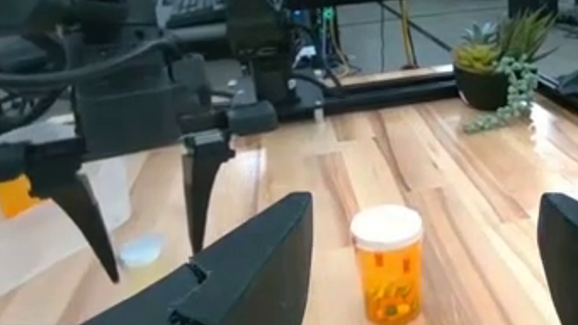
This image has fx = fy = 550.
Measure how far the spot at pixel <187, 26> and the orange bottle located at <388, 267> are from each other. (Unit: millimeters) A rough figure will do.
968

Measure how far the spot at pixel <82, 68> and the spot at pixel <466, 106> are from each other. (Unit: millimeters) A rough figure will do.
538

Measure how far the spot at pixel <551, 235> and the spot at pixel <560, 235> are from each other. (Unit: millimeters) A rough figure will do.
5

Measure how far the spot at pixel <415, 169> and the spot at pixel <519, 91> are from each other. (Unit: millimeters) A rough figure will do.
192

